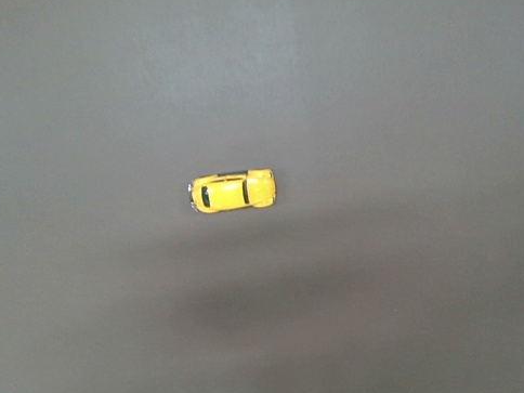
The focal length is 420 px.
Operator: I need the width of the yellow beetle car. I need it in cm. A rough figure will do. Format: JSON
Robot: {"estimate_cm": 5}
Operator: Along whichever side is longest, how long is the yellow beetle car in cm? A rough figure will do. Format: JSON
Robot: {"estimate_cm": 11}
